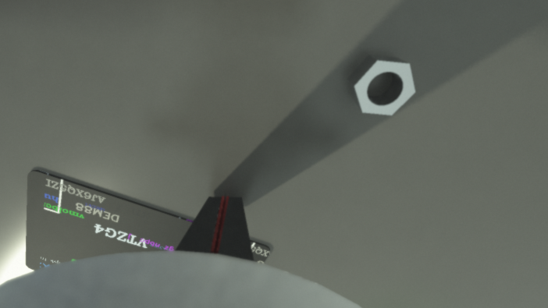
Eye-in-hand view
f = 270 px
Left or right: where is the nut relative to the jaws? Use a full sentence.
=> Relative to the end effector, the nut falls on the right.
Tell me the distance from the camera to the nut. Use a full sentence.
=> From the viewpoint of this photo, the nut is 0.069 meters away.
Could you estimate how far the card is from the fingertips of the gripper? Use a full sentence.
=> Right now, the card is 0.048 meters from the gripper tips.
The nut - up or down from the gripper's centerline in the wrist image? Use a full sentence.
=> In the camera picture, the jaws need to travel toward the nut by going up.
